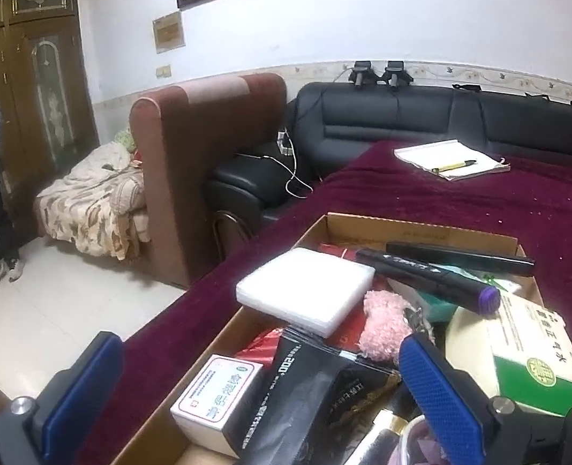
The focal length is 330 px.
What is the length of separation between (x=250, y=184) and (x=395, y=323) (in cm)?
120.3

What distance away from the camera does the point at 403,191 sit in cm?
47.2

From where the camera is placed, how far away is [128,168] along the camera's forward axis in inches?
86.56

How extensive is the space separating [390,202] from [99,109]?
10.655ft

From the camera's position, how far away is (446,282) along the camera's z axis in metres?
0.164

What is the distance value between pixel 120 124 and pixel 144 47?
809 millimetres

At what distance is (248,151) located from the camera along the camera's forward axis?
5.196ft

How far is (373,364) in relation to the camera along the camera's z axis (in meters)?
0.157

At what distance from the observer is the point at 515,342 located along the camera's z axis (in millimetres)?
119

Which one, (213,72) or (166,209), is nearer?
(166,209)

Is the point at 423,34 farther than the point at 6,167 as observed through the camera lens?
No

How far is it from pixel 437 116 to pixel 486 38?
585 mm

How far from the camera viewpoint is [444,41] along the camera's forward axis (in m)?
1.372

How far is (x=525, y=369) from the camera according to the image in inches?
3.95

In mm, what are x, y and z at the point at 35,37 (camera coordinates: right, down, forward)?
(-2186, -1773, 1894)

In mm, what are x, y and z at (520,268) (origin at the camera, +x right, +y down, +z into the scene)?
(178, 26, 202)

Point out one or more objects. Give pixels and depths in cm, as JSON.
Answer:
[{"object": "shallow cardboard box", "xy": [419, 230], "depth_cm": 30.0}, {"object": "small white box", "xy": [217, 393], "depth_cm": 14.9}, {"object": "black pouch", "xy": [290, 429], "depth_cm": 12.2}]

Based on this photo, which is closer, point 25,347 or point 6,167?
point 25,347
